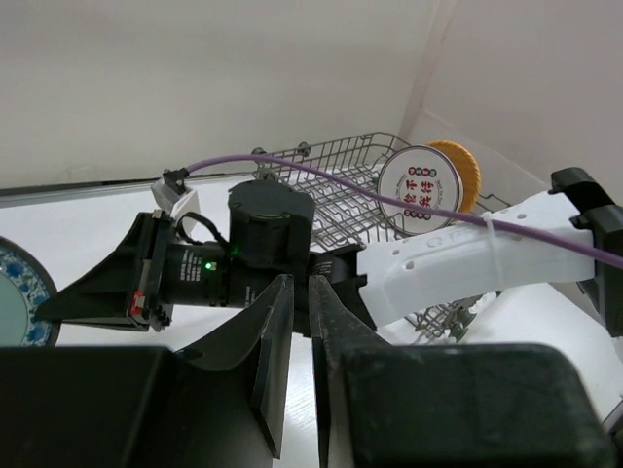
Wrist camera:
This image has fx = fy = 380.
The actual distance between the point at <283, 257> and the point at <164, 151> is close to 20.2 inches.
The distance from the camera to the point at <429, 171> is 28.7 inches.
Straight-line distance, the point at <51, 97> to the point at <123, 184>: 7.0 inches.
The point at <123, 184> has a depth from the camera of 27.6 inches.
